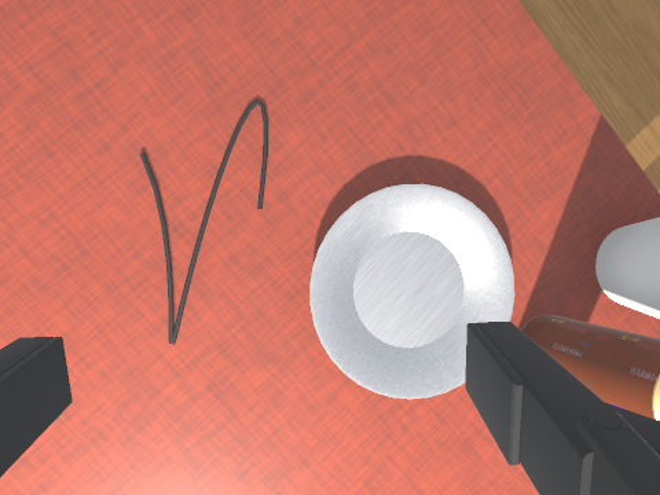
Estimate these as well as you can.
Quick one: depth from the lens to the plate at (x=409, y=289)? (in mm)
357mm
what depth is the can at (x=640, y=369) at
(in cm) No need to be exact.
26cm
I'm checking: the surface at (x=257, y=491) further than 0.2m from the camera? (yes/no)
Yes
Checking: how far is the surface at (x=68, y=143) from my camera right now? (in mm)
318mm
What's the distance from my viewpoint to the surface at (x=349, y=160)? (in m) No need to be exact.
0.35m
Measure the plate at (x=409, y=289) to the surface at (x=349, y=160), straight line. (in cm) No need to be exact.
10cm
